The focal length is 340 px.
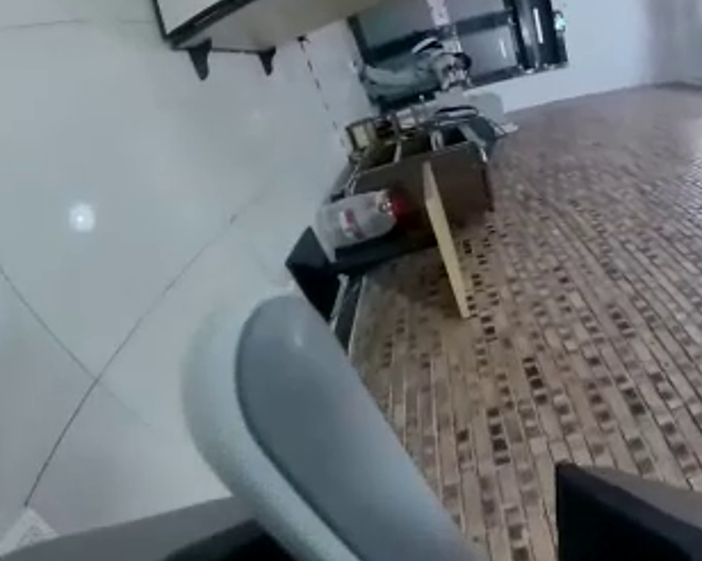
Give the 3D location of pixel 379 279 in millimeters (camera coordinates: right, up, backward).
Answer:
(172, 8, -2137)

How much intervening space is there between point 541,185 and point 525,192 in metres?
0.16

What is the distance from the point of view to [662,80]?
13.246ft

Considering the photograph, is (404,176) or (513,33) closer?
(404,176)

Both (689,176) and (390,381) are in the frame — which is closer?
(390,381)

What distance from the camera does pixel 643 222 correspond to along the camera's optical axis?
147.8 centimetres

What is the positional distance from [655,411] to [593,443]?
0.774ft

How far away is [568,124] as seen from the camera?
3487 millimetres

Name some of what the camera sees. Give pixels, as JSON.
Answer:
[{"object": "slim grey handle", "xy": [368, 496]}]

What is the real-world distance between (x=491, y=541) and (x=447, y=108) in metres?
4.29

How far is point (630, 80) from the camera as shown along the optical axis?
13.920 feet

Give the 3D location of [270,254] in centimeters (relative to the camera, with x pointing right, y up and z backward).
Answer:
(-34.8, 11.3, -152.7)

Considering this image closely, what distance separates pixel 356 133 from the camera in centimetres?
329.8

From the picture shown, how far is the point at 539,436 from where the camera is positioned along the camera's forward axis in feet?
2.96

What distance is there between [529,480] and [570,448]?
16.4 centimetres

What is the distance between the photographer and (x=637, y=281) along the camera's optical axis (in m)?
1.19

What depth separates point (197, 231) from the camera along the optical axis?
3.780 feet

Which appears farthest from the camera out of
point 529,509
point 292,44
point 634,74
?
point 634,74
